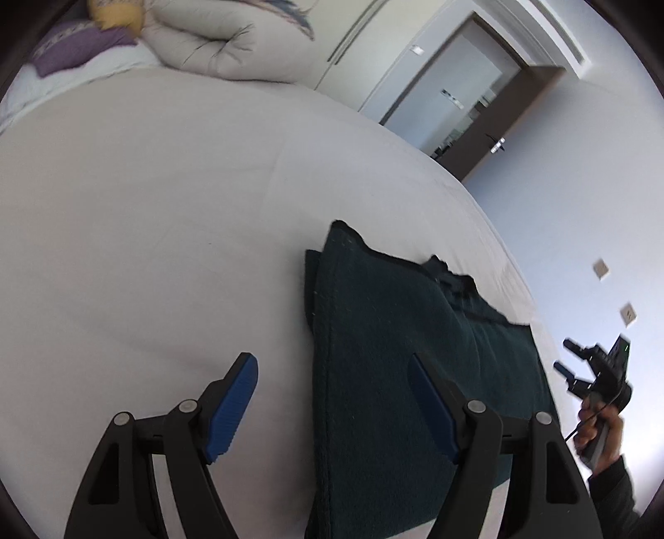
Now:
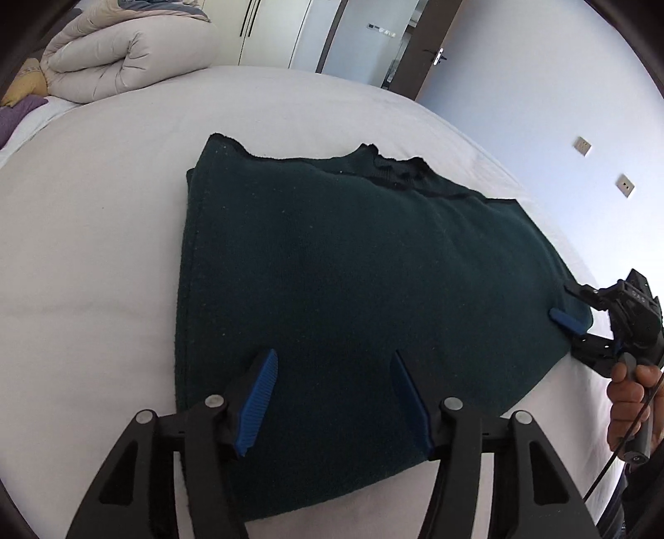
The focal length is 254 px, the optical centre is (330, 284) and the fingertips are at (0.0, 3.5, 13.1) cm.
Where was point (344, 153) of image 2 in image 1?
[420, 259]
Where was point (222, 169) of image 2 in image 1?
[347, 266]
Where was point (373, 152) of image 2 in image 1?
[442, 266]
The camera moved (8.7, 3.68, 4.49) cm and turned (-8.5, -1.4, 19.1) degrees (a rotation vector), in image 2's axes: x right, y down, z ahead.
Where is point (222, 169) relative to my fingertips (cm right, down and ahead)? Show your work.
In image 1: (347, 266)
Lens distortion: too large to triangulate
Depth by eye ≈ 16.6 cm
Right of the camera ≈ -8.3 cm
Down from the camera ≈ -8.8 cm
Offset = (right, down, depth) − fingertips = (-8.3, -8.8, 16.6) − (0.0, 3.5, 13.1) = (-8.3, -12.3, 3.5) cm
Between the fingers? no
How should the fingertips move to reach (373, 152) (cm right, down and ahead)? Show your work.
In image 1: (442, 266)
Lens distortion: significant, but it mostly cancels in the depth
With the camera's turn undone = (442, 266) rotated by (8.5, 1.4, -19.1) degrees = (434, 189)
Disparity in x = 434 − 373 = 61 px
Pixels from centre = 434 − 330 = 104 px
Depth = (focal length × move right − pixels from centre × move ahead) ÷ disparity = (254 × 8.7 − 104 × 4.49) ÷ 61 = (2209.8 − 466.96) ÷ 61 = 1742.84 ÷ 61 = 28.6 cm
Right of the camera ≈ 5.3 cm
Down from the camera ≈ -16.8 cm
Offset = (right, down, depth) − fingertips = (5.3, -16.8, 28.6) − (0.0, 3.5, 13.1) = (5.3, -20.3, 15.5) cm
Between the fingers? no
